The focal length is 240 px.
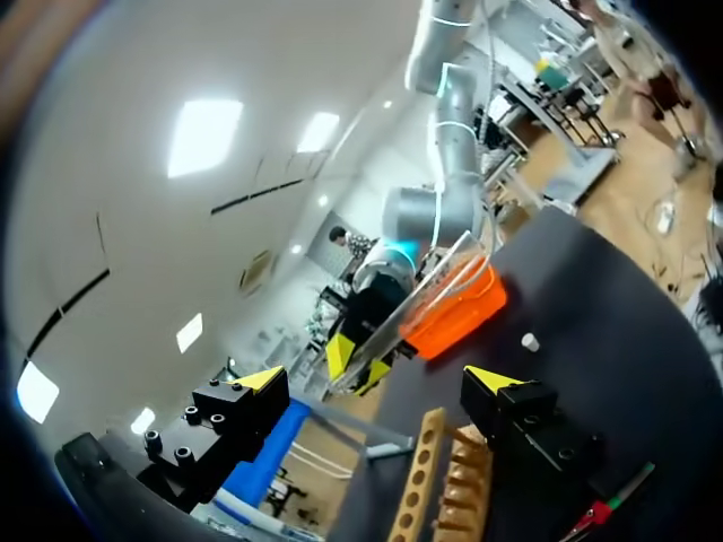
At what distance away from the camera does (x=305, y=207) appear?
166.48 inches

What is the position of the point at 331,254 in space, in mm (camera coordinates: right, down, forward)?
(-1084, -731, 6106)

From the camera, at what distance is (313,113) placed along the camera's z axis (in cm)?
227.9

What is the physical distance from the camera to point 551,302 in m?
0.33

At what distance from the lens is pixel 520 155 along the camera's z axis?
343.6cm

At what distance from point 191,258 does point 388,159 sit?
421.7 cm

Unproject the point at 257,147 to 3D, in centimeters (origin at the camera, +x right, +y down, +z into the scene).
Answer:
(-119.0, -138.6, 195.3)

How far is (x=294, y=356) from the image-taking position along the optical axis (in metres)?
4.70

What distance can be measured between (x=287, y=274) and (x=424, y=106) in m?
5.18

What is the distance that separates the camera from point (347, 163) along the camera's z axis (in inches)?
167.92

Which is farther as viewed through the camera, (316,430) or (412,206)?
(316,430)

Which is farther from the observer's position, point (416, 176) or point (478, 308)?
point (416, 176)

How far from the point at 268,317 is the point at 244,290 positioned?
0.96 meters

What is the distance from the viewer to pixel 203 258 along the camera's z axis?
2.37 meters

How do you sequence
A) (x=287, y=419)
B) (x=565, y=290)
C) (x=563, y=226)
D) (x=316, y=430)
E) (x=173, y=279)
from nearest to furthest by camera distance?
(x=565, y=290) < (x=287, y=419) < (x=563, y=226) < (x=173, y=279) < (x=316, y=430)

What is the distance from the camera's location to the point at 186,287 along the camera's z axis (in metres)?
2.33

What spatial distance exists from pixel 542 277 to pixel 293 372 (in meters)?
4.76

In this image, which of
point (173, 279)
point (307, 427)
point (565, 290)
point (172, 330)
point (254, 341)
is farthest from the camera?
point (254, 341)

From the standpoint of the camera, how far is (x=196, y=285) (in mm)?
2513

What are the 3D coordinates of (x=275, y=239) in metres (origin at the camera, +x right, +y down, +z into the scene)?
(-1.804, -0.789, 4.091)

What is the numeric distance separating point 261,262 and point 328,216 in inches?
87.15

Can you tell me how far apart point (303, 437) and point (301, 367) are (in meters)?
1.45
